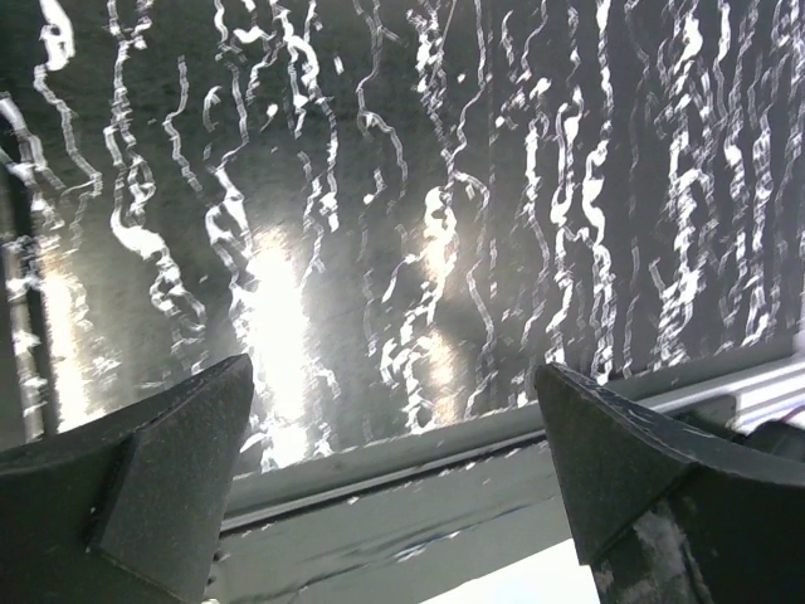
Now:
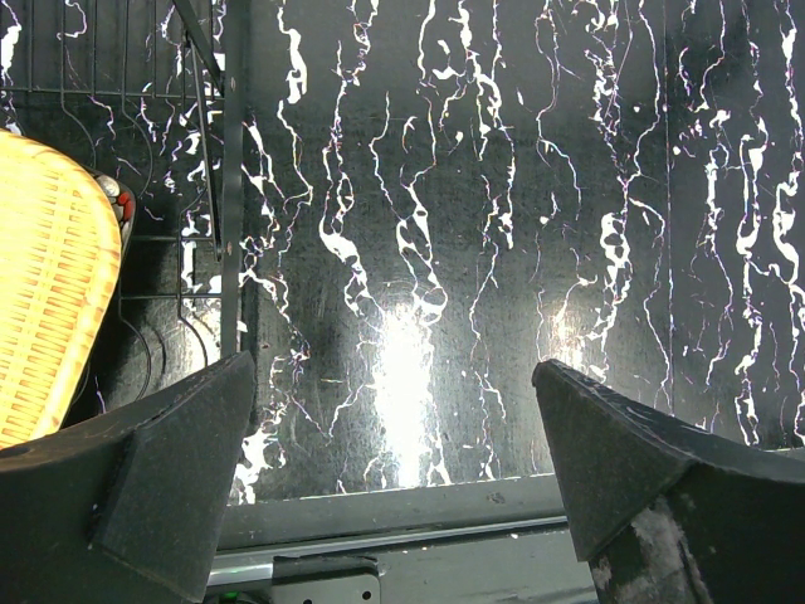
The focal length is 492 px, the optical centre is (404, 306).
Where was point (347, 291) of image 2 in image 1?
[154, 290]
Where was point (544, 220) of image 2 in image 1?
[368, 199]
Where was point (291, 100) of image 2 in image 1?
[52, 65]
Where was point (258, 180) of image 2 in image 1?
[24, 168]
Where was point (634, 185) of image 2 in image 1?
[459, 158]
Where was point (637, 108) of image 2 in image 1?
[461, 77]
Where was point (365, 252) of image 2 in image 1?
[172, 246]
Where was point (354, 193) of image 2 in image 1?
[153, 179]
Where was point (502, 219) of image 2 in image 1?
[323, 201]
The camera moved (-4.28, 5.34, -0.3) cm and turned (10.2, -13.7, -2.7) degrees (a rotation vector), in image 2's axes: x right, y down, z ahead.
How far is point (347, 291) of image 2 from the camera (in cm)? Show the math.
Match in image 1: (154, 290)
Lens distortion: small
Corrected for the turn = (154, 290) rotated by (-10.2, 13.7, 2.7) degrees = (286, 368)
Parallax in y = 368 - 291 = 77 px
Pixels from centre = 368 - 306 = 62 px
Depth = (focal length * move down - pixels from centre * move ahead) / parallax = (492 * 5.34 - 62 * (-0.3)) / 77 = (2627.28 - (-18.6)) / 77 = 2645.88 / 77 = 34.4 cm
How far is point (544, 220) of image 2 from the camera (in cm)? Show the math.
Match in image 1: (368, 199)
Lens distortion: small
Corrected for the turn = (368, 199) rotated by (-10.2, 13.7, 2.7) degrees = (489, 289)
Parallax in y = 289 - 220 = 69 px
Pixels from centre = 289 - 306 = -17 px
Depth = (focal length * move down - pixels from centre * move ahead) / parallax = (492 * 5.34 - (-17) * (-0.3)) / 69 = (2627.28 - 5.1) / 69 = 2622.18 / 69 = 38.0 cm
